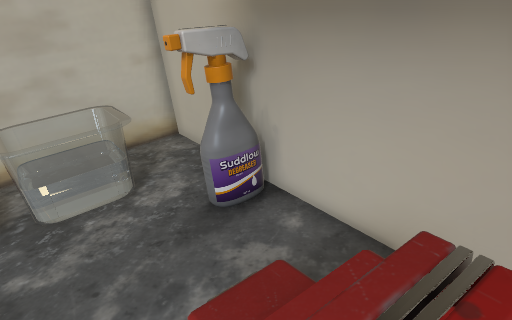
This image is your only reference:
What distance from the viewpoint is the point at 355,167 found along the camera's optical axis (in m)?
0.357

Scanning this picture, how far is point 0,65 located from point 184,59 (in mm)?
374

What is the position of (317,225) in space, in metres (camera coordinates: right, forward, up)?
(0.072, 0.398, -0.077)

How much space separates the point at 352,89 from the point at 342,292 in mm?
225

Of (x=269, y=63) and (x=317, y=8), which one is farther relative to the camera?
(x=269, y=63)

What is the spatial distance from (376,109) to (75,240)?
383 mm

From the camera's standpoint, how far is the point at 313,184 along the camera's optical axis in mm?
425

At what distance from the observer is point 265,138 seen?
0.480 meters

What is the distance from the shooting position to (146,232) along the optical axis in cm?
42.3

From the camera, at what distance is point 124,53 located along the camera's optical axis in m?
0.650

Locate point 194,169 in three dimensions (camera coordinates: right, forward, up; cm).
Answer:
(-10.4, 57.5, -1.6)

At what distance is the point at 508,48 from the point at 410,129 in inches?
3.60

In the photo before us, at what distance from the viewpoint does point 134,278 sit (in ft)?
1.151

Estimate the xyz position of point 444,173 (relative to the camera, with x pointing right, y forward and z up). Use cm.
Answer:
(15.4, 27.8, -1.1)

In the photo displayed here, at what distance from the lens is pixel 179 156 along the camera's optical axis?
63.4 centimetres

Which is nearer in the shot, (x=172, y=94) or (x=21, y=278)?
(x=21, y=278)

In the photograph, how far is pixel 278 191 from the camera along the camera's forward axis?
1.570 feet

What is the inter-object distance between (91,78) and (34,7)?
0.135 metres

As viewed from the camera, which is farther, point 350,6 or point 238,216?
point 238,216

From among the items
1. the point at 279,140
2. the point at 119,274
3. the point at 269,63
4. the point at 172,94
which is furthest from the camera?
the point at 172,94

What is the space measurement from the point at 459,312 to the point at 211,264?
26.2 centimetres

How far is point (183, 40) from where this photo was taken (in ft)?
1.193

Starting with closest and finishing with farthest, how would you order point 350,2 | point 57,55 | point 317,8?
point 350,2 < point 317,8 < point 57,55
